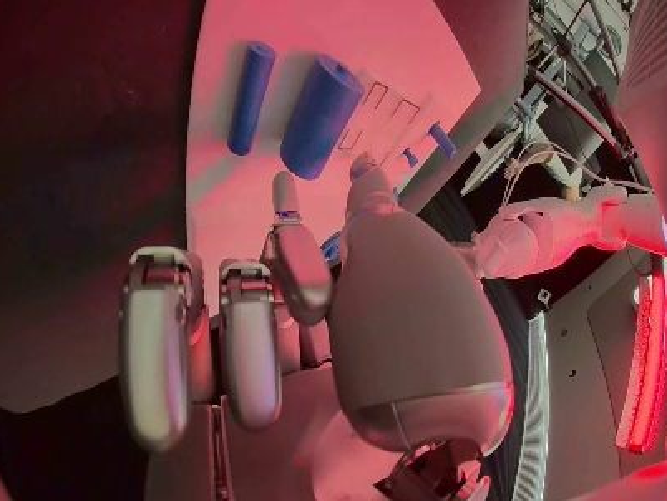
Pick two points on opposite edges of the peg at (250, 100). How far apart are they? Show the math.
Real size ≈ 5.0 cm
Edges: (239, 155), (262, 45)
Size in pixels = sqrt((262 - 239)^2 + (155 - 45)^2) = 112 px
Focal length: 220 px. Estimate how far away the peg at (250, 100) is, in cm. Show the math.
Distance from the camera = focal length * real size / size in pixels = 220 * 5.0 / 112 = 9.8 cm
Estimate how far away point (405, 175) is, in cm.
36.1
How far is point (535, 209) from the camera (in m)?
0.31
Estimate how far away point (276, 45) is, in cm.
9.7
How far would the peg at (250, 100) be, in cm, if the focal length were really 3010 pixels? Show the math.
Distance from the camera = focal length * real size / size in pixels = 3010 * 5.0 / 112 = 134.4 cm
